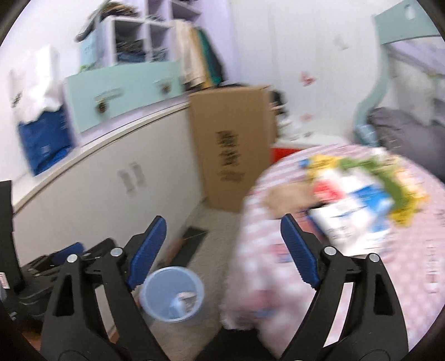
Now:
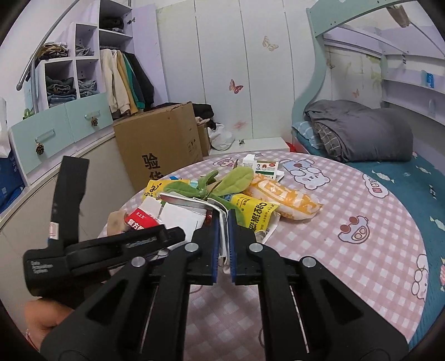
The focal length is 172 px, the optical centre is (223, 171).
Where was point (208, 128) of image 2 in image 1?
[278, 116]
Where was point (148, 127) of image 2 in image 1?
[231, 102]
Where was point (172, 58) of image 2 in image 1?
[244, 40]
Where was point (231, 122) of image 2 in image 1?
[299, 113]
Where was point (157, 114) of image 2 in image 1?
[244, 91]
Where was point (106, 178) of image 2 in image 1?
[174, 150]
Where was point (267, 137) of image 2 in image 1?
[330, 134]
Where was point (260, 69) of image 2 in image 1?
[331, 66]
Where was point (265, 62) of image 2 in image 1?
[336, 60]
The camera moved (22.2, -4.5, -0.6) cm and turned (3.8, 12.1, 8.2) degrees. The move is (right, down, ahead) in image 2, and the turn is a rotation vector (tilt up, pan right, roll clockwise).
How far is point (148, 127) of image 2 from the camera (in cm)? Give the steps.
Same point in image 1: (231, 102)
Lens distortion: too large to triangulate
Depth by eye ≈ 84.0 cm
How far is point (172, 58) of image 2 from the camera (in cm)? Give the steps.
Same point in image 1: (244, 40)
Lens distortion: too large to triangulate
Depth by eye ≈ 123.8 cm
